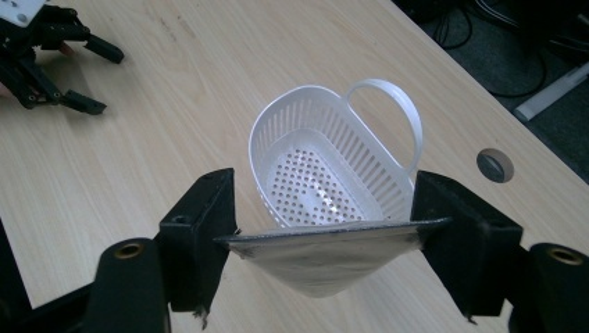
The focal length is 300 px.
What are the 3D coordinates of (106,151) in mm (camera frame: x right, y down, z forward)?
(-223, -17, 357)

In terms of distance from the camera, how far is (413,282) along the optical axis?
32.4 cm

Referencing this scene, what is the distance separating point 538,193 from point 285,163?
0.322 metres

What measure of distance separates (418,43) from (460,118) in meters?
0.140

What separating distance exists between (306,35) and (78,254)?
0.404 m

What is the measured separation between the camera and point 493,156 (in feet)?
1.330

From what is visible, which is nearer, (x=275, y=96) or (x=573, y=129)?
(x=275, y=96)

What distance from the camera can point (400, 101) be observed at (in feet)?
0.732

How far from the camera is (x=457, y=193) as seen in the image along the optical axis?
81mm

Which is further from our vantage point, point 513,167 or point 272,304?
point 513,167

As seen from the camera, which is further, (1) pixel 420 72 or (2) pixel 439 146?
(1) pixel 420 72

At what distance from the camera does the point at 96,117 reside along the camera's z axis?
1.226 ft

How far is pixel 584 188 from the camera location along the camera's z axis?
0.389m

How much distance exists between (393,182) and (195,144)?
235 millimetres

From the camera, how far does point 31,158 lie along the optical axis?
347 mm

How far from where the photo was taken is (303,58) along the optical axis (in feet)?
1.433

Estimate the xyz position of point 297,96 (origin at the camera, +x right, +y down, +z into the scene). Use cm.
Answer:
(0.4, -6.9, 29.7)

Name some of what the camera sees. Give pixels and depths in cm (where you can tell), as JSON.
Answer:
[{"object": "grey pouch", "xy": [327, 258]}, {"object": "white basket", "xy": [327, 147], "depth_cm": 35.8}]
